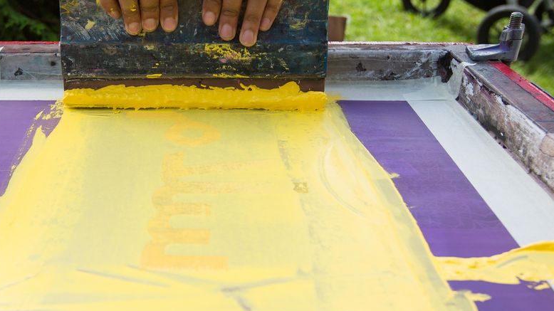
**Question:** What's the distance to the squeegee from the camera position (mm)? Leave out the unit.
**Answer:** 818

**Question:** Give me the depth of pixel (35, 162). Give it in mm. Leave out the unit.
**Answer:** 741

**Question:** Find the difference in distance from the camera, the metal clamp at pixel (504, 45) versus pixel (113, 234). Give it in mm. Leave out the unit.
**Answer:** 216

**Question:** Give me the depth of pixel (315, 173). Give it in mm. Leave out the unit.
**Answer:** 723

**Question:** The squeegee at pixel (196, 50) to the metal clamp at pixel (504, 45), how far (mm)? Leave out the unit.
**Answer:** 328

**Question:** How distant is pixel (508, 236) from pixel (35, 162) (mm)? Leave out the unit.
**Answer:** 407

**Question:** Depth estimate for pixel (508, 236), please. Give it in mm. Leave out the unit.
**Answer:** 640

